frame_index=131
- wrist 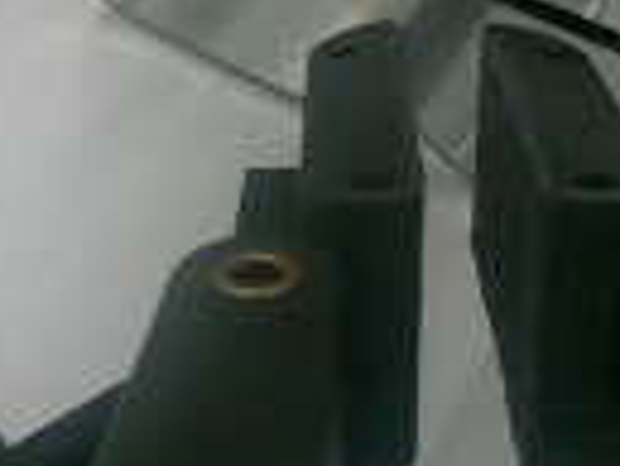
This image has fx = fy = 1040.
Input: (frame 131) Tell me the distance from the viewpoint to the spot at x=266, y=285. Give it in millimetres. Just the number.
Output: 74
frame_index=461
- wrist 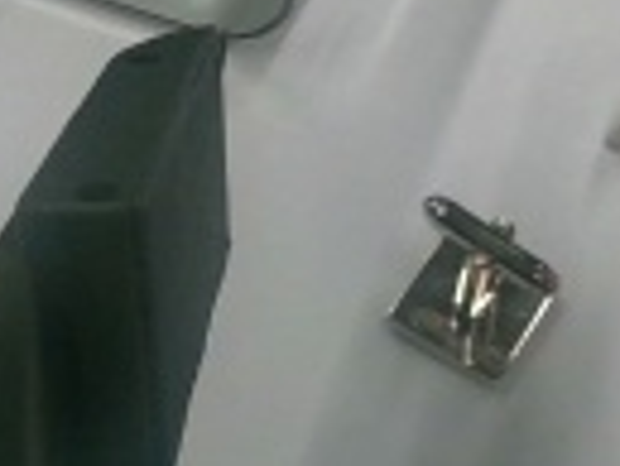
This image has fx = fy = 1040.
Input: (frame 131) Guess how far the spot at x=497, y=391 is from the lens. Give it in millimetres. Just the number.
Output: 125
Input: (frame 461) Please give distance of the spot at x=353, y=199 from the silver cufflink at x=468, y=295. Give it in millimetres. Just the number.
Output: 21
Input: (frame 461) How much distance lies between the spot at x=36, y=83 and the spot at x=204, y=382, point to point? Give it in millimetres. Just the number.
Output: 55
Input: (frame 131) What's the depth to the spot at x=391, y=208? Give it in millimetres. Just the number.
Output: 78
